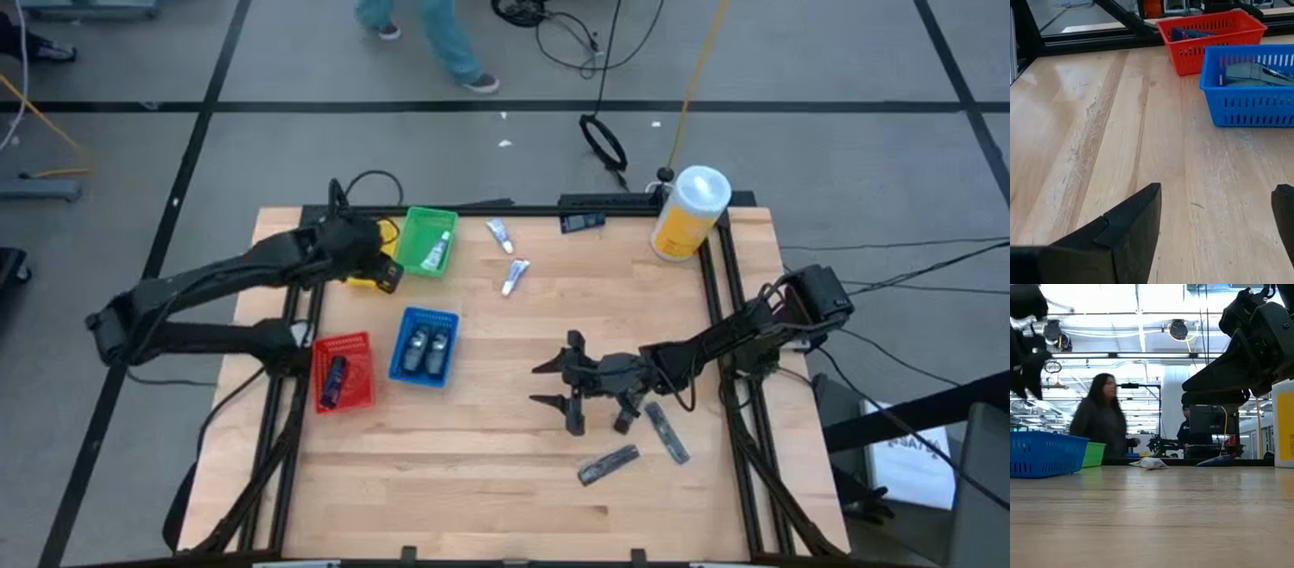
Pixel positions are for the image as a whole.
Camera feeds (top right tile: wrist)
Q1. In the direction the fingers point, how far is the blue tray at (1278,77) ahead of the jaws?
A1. 8.9 in

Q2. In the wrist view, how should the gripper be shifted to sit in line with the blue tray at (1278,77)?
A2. right by 3.7 in, up by 1.0 in

